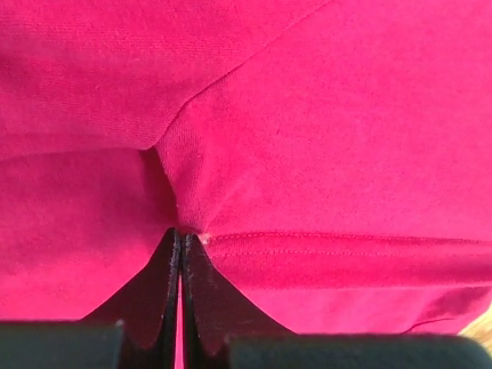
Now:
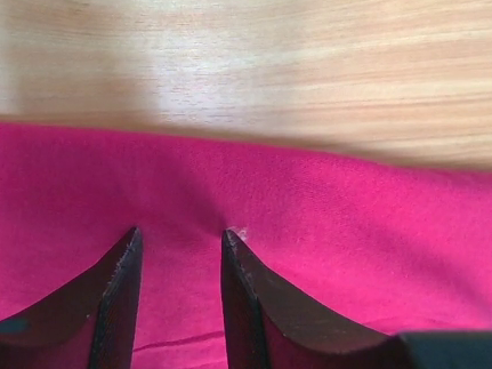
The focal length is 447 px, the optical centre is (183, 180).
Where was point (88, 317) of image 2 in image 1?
on the gripper
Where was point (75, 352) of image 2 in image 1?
on the gripper
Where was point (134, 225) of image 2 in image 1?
moved
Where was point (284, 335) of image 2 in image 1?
on the gripper
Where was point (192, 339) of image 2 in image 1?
out of view
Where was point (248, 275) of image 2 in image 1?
on the gripper
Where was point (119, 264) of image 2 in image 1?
on the gripper
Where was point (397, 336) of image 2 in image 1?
on the gripper
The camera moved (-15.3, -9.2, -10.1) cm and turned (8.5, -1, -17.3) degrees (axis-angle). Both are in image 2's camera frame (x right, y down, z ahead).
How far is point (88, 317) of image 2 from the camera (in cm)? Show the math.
Same point in image 1: it moves with the camera, so can't triangulate
Depth by eye ≈ 7.6 cm
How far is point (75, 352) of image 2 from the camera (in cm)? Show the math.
Same point in image 1: it moves with the camera, so can't triangulate
Depth by eye ≈ 5.8 cm
